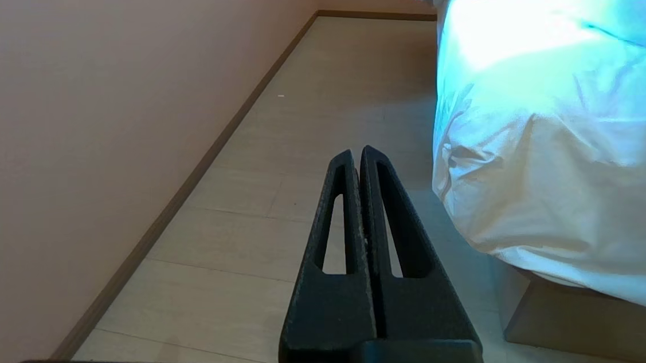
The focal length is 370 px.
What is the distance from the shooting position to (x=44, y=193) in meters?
0.68

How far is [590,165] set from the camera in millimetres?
442

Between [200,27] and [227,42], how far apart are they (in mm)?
191

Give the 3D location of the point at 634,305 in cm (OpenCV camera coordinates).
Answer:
(52.8, 21.0, 62.1)

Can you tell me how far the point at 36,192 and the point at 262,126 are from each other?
34.79 inches

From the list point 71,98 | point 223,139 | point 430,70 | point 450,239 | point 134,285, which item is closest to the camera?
point 71,98

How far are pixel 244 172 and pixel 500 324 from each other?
2.784 ft

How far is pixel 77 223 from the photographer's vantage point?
755mm

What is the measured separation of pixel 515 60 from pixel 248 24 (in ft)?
3.98

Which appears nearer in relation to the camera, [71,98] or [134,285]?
[71,98]

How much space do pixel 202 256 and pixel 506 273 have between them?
72.3 centimetres

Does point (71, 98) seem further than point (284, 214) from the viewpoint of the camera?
No

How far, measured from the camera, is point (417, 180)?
1196mm

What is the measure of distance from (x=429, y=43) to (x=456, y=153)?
6.284 ft

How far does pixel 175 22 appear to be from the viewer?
3.314 feet

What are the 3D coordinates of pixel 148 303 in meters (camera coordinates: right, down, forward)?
(-0.402, 0.282, 0.861)

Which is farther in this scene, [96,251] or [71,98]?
[96,251]

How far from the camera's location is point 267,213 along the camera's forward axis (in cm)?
108.7

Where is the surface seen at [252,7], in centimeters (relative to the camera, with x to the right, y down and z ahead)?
(-28.1, -69.9, 148.8)

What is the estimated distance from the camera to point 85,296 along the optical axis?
796 mm

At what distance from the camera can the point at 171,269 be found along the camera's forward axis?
93.4 cm

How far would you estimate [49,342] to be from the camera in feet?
2.36

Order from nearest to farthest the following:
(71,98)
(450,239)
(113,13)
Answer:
1. (71,98)
2. (113,13)
3. (450,239)
